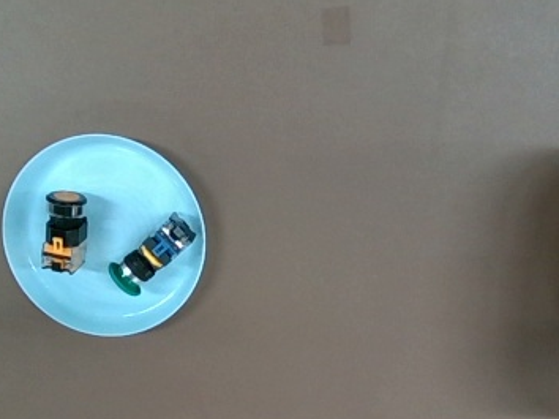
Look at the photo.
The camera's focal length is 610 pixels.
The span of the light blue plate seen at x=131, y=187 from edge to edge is 0.184 m.
